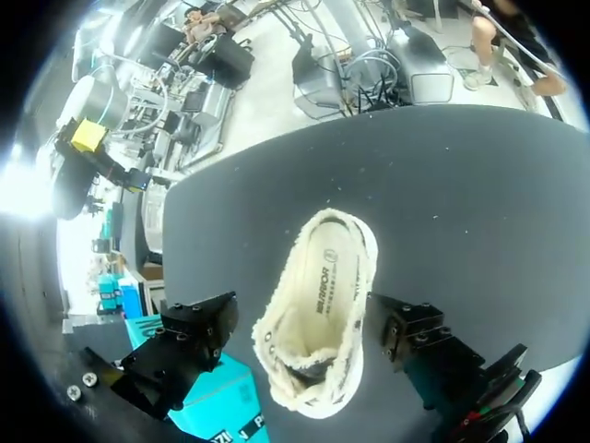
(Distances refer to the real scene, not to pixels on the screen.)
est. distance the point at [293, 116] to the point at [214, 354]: 1.39 m
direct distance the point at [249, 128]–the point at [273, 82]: 0.50 m
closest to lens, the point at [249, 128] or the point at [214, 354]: The point at [214, 354]
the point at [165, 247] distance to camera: 0.47 m
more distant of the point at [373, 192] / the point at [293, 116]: The point at [293, 116]
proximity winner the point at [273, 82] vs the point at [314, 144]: The point at [314, 144]
